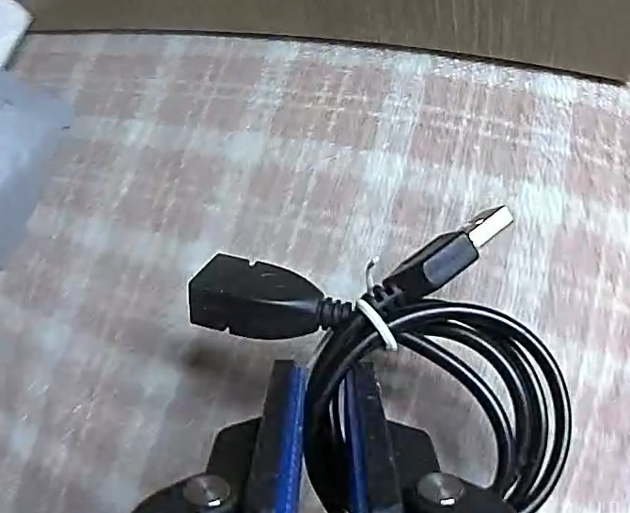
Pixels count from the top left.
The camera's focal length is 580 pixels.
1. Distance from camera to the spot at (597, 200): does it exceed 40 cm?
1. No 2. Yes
1. No
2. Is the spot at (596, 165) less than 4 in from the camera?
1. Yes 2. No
2. No
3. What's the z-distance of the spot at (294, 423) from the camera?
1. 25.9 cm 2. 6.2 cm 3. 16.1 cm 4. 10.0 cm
4. 10.0 cm
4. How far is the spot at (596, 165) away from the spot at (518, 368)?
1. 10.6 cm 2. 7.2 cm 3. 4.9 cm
2. 7.2 cm
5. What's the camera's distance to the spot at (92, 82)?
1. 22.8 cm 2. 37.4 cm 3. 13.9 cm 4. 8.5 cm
1. 22.8 cm
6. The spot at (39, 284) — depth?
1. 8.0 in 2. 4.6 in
1. 8.0 in
